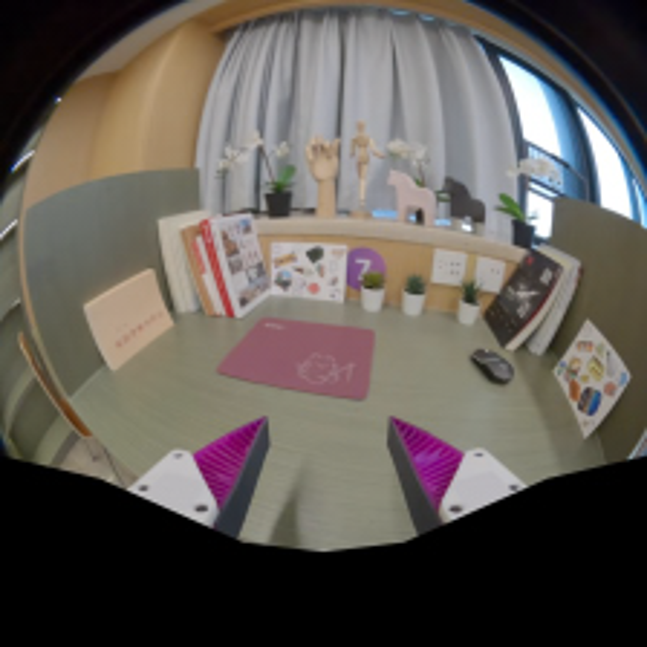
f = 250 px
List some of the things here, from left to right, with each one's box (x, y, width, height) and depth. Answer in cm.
1. pink notebook: [84, 269, 89, 101], 44.0 cm
2. book: [159, 211, 49, 101], 56.6 cm
3. book: [179, 225, 41, 90], 51.4 cm
4. book: [199, 214, 70, 104], 55.8 cm
5. maroon mouse pad: [217, 318, 158, 81], 45.8 cm
6. white orchid plant: [217, 130, 78, 64], 58.9 cm
7. sticker sheet: [272, 243, 75, 60], 67.5 cm
8. wooden hand model: [306, 136, 35, 81], 58.4 cm
9. purple round sign: [347, 248, 40, 41], 63.5 cm
10. wooden mannequin figure: [349, 121, 35, 99], 62.3 cm
11. small potted plant: [361, 272, 23, 40], 60.3 cm
12. pink horse figurine: [387, 170, 49, 55], 60.0 cm
13. small potted plant: [401, 274, 24, 41], 58.6 cm
14. small potted plant: [456, 280, 23, 46], 54.6 cm
15. black computer mouse: [471, 349, 43, 35], 37.7 cm
16. book: [485, 251, 78, 98], 44.9 cm

